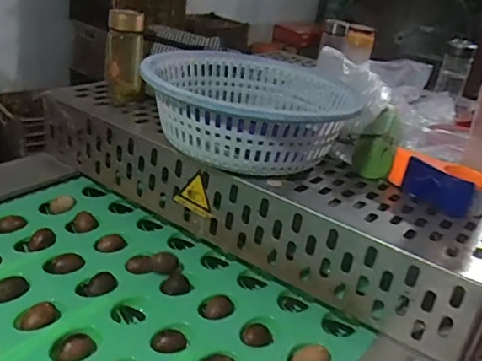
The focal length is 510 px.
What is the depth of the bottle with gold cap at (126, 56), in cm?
103.4
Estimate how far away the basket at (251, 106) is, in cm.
88.9
